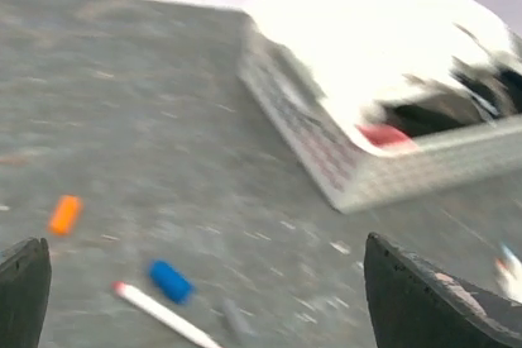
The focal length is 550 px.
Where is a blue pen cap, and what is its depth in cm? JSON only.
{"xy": [169, 280], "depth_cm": 37.6}
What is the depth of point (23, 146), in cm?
44.7
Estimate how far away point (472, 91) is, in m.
0.484
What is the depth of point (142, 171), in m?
0.453
